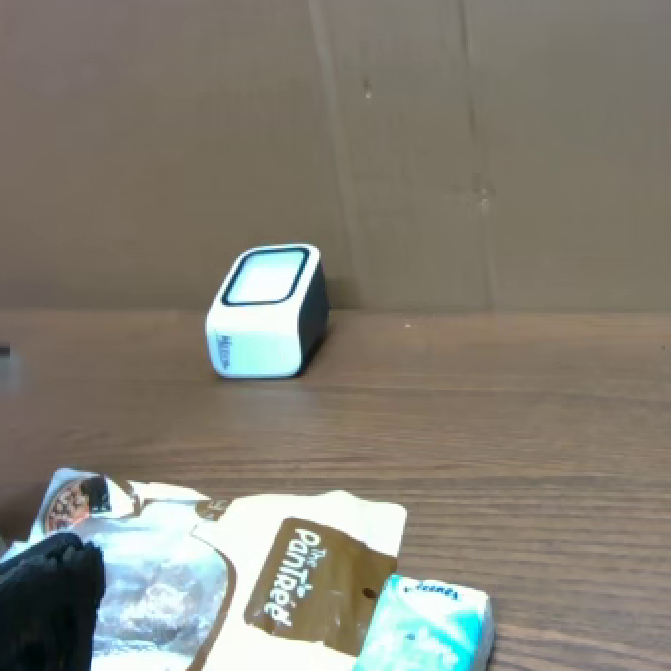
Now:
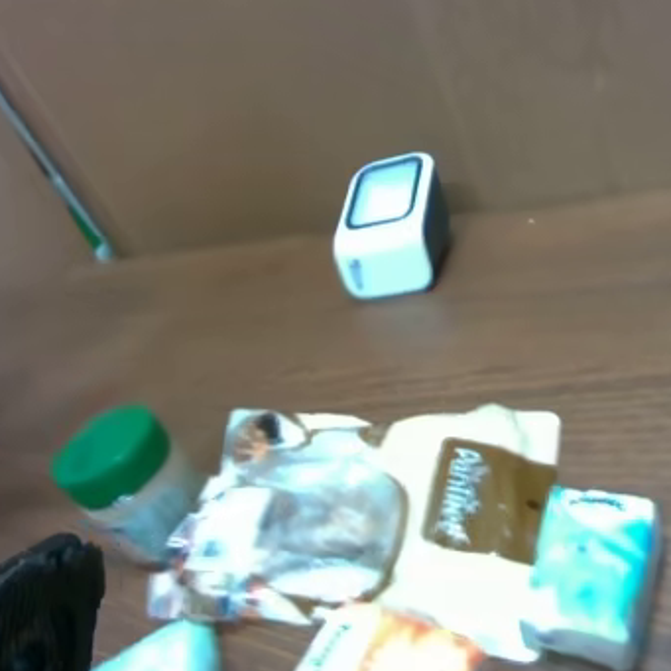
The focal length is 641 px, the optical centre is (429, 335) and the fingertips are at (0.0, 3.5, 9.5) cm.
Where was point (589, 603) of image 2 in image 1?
out of view
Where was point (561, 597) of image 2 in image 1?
out of view
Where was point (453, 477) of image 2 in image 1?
[289, 558]
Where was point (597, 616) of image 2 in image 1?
out of view
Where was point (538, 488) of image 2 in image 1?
[375, 577]
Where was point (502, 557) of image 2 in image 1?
[328, 647]
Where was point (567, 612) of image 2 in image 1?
out of view
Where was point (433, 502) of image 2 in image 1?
[263, 583]
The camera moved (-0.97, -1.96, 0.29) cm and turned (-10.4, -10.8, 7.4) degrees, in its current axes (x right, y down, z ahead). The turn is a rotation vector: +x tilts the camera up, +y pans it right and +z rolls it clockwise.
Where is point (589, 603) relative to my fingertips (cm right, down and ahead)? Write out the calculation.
Match in image 1: out of view, so can't triangulate
Estimated depth ≈ 26.1 cm
Right of the camera = (x - centre x) * depth / focal length = (589 - 429) * 26.1 / 641 = 6.5 cm
Down from the camera = (y - centre y) * depth / focal length = (603 - 335) * 26.1 / 641 = 10.9 cm
Offset = (right, down, depth) - fingertips = (6.5, 10.9, 26.1) - (0.0, 3.5, 9.5) = (6.5, 7.4, 16.6) cm
Between the fingers? no
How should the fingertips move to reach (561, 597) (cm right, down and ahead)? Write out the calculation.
Match in image 1: out of view, so can't triangulate
Estimated depth ≈ 26.8 cm
Right of the camera = (x - centre x) * depth / focal length = (561 - 429) * 26.8 / 641 = 5.5 cm
Down from the camera = (y - centre y) * depth / focal length = (597 - 335) * 26.8 / 641 = 11.0 cm
Offset = (right, down, depth) - fingertips = (5.5, 11.0, 26.8) - (0.0, 3.5, 9.5) = (5.5, 7.5, 17.3) cm
Between the fingers? no
